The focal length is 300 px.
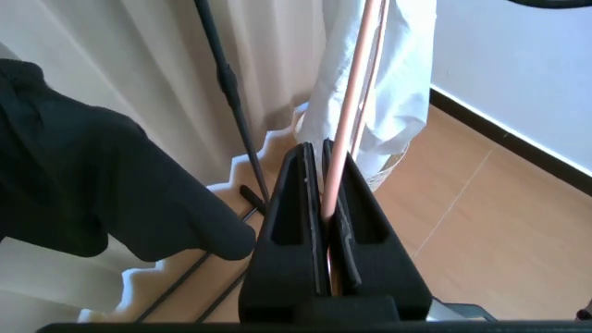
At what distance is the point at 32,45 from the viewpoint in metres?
0.554

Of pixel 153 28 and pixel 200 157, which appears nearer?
pixel 153 28

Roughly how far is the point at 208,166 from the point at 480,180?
1164 millimetres

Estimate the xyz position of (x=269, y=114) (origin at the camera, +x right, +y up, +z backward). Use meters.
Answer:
(-0.106, 0.228, -1.321)

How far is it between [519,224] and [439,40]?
0.828m

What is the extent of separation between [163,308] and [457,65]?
155.1cm

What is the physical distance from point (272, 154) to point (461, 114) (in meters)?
0.918

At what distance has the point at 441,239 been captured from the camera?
1.206 meters

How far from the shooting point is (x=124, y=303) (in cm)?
115.7

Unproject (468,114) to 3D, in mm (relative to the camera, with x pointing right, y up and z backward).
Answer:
(815, 244, -1404)

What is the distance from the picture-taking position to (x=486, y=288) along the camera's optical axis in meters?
1.109

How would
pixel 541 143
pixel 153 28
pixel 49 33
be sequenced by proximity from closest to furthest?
pixel 49 33
pixel 153 28
pixel 541 143

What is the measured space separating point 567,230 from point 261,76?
1350 mm

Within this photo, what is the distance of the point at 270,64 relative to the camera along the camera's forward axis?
1.114 m

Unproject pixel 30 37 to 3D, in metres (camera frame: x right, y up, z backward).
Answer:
(-0.479, 0.234, -0.545)

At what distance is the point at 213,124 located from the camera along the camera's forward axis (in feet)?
3.666

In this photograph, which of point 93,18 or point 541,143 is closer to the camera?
point 93,18

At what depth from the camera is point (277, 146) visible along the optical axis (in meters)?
1.462

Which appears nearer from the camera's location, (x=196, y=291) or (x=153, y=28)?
(x=153, y=28)

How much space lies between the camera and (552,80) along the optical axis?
1079 millimetres

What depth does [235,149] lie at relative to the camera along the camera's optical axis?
134.2cm

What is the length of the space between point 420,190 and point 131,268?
49.08 inches

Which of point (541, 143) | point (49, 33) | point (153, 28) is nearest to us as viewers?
point (49, 33)
